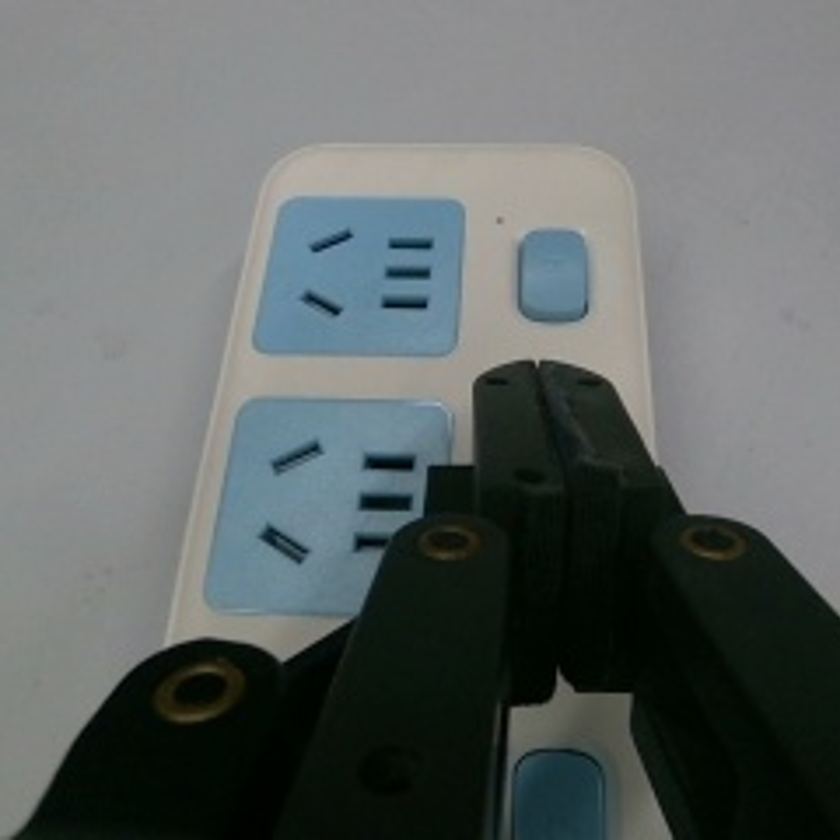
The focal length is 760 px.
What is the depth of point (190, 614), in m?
0.108
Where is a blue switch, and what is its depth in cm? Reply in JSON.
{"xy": [551, 250], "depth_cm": 13.4}
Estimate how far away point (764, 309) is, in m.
0.159
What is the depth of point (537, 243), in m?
0.134
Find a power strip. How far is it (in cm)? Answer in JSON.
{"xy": [442, 264], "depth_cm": 13.4}
